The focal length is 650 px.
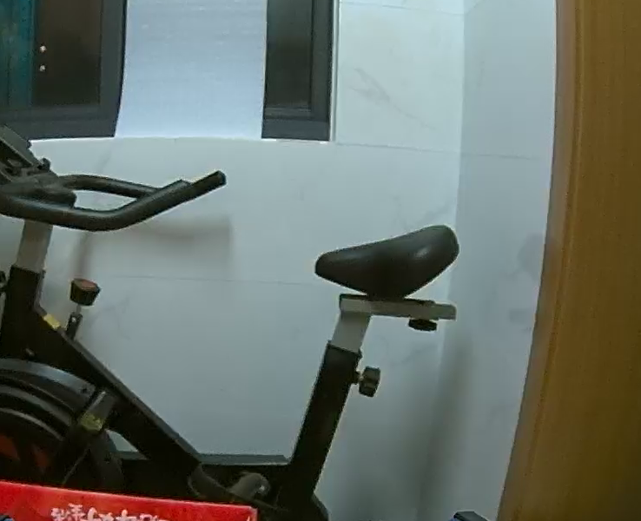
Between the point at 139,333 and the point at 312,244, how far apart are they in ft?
1.366

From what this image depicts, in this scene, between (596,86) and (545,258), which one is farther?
(545,258)

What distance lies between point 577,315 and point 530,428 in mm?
165

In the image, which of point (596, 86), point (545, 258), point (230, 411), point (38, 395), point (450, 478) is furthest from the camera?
point (230, 411)

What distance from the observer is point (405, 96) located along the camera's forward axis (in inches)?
51.30

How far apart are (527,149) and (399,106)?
444mm

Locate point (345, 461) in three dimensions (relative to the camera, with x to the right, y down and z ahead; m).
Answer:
(0.061, 0.453, 1.427)

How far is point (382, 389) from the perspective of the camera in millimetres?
1401

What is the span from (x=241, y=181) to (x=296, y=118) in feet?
0.720

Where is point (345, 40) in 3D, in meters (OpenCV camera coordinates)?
(0.059, -0.453, 1.282)

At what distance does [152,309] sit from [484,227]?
702mm

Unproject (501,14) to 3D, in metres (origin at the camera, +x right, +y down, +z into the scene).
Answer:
(0.317, -0.428, 1.033)

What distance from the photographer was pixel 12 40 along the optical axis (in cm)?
143.4

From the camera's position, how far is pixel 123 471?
1132mm

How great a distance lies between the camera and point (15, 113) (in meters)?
1.436

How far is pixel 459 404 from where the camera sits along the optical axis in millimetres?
1191

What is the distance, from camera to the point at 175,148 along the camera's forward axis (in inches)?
51.65

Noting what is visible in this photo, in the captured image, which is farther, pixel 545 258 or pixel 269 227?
pixel 269 227

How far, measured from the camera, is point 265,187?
4.358 feet

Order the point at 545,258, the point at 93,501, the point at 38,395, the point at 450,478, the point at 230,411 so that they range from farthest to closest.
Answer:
1. the point at 230,411
2. the point at 450,478
3. the point at 38,395
4. the point at 545,258
5. the point at 93,501

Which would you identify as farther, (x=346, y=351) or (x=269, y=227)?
(x=269, y=227)

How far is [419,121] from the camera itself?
131.3 centimetres

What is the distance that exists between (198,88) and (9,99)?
0.483 meters
